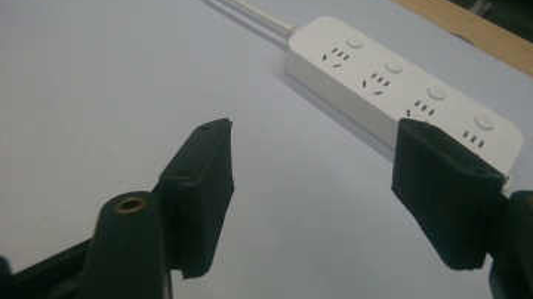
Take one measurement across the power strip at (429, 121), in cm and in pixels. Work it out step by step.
Real size ≈ 19.8 cm
Endpoints: (290, 38), (510, 170)
Size in pixels = sqrt((510 - 290)^2 + (170 - 38)^2) = 257 px
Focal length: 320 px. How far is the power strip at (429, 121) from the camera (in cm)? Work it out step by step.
Depth = focal length * real size / size in pixels = 320 * 19.8 / 257 = 24.7 cm
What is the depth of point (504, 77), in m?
0.331
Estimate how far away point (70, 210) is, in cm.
21.2
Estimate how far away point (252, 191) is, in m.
0.232
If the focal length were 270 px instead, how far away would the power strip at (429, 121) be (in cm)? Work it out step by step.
Depth = focal length * real size / size in pixels = 270 * 19.8 / 257 = 20.8 cm
